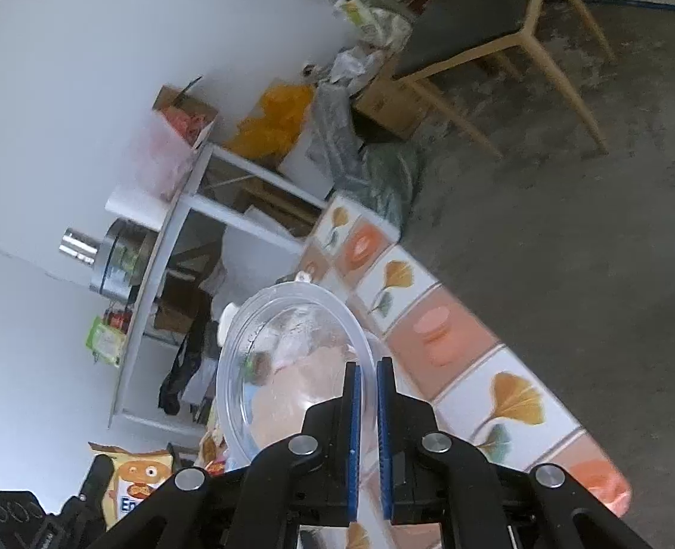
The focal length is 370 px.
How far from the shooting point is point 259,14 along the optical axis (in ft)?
5.418

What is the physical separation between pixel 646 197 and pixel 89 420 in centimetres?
255.6

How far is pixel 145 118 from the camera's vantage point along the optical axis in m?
0.846

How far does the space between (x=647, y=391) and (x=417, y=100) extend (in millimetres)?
1314

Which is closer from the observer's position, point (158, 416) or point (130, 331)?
point (130, 331)

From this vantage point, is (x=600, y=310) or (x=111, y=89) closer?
(x=600, y=310)

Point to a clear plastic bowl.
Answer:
(292, 361)

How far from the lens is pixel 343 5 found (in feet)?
4.706

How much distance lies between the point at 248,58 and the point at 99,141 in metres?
1.057

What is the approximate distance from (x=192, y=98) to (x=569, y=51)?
73.78 inches

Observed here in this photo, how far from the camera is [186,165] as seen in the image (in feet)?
3.020

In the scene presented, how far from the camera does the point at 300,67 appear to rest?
1868 millimetres

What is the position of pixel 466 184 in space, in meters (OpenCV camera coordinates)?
(0.390, -0.277, 1.051)

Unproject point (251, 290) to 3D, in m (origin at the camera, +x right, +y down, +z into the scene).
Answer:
(-0.387, 0.070, 1.631)

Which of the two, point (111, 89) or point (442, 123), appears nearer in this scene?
point (442, 123)

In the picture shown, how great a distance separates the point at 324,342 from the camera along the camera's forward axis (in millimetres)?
147

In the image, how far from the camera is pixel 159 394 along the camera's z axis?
1565 mm

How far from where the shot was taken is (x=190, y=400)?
4.991 ft
